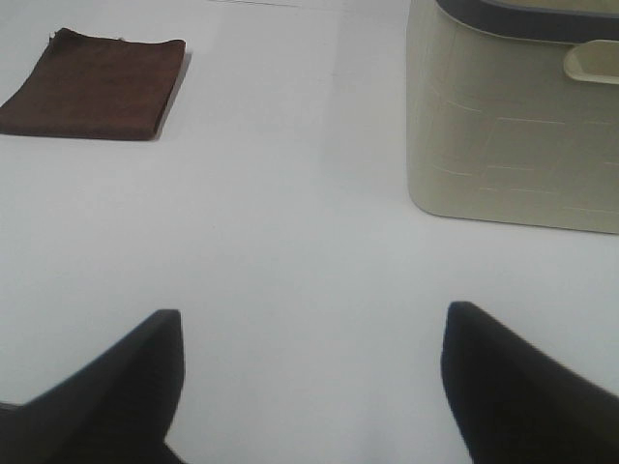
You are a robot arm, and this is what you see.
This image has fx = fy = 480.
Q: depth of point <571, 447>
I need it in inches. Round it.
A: 3 inches
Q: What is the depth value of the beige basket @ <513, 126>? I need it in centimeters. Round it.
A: 35 centimeters
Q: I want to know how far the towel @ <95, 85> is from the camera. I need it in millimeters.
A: 554 millimeters
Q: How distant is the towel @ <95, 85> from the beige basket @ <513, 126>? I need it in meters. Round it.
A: 0.45 meters
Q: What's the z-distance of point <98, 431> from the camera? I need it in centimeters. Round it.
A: 7 centimeters
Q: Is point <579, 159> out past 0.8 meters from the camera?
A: no
